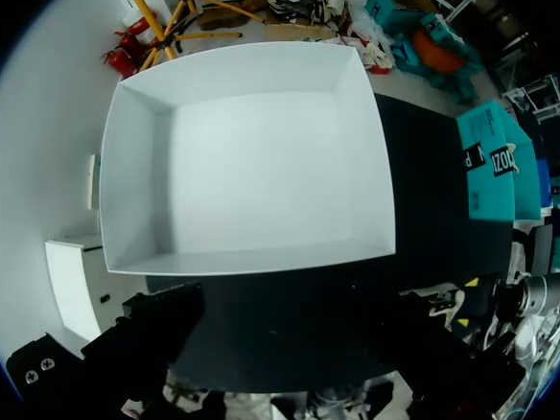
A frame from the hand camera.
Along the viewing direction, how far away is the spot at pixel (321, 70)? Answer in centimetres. 27.3 centimetres
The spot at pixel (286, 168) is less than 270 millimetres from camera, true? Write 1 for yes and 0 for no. 0
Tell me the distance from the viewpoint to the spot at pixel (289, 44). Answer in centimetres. 21.0 centimetres
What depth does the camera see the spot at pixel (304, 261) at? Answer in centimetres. 22.8 centimetres
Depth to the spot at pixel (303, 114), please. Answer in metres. 0.346 metres
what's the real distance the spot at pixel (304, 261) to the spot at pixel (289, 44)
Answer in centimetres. 28.9 centimetres
